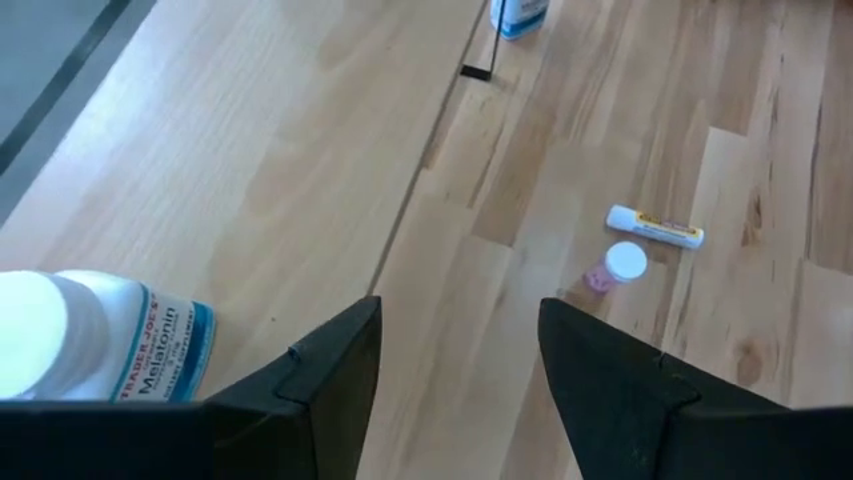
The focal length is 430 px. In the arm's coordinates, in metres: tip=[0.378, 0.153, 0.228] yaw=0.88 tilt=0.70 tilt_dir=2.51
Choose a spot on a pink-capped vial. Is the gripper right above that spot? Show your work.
Pink-capped vial: at (616, 264)
Going straight down, the gripper lands at: (460, 374)
Gap right in the picture ≈ 0.108 m
Gap up in the picture ≈ 0.067 m
Picture right, in the arm's axes = (cos(yaw), sin(yaw)) = (cos(0.88), sin(0.88)) = (0.637, 0.771)
Picture up, in the arm's axes = (-sin(yaw), cos(yaw)) = (-0.771, 0.637)
Move = gap right × picture right + gap up × picture up = 0.108 × (0.637, 0.771) + 0.067 × (-0.771, 0.637) = (0.017, 0.126) m
Goal = tip + move = (0.378, 0.153) + (0.017, 0.126) = (0.395, 0.279) m
Length of the move = √(0.017² + 0.126²) = 0.127 m
Lined up (within 0.02 m)? 0.127 ≥ 0.02, so no
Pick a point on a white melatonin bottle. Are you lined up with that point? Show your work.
White melatonin bottle: at (80, 350)
Going straight down, the gripper lands at: (460, 374)
Gap right in the picture ≈ -0.116 m
Gap up in the picture ≈ -0.006 m, after correcting for the viewing angle (in raw pixels, the point is above the landing spot)
Picture right, in the arm's axes = (cos(yaw), sin(yaw)) = (cos(0.88), sin(0.88)) = (0.637, 0.771)
Picture up, in the arm's axes = (-sin(yaw), cos(yaw)) = (-0.771, 0.637)
Move = gap right × picture right + gap up × picture up = -0.116 × (0.637, 0.771) + (-0.006) × (-0.771, 0.637) = (-0.069, -0.093) m
Goal = tip + move = (0.378, 0.153) + (-0.069, -0.093) = (0.309, 0.060) m
Length of the move = √((-0.069)² + (-0.093)²) = 0.116 m
Lined up (within 0.02 m)? 0.116 ≥ 0.02, so no
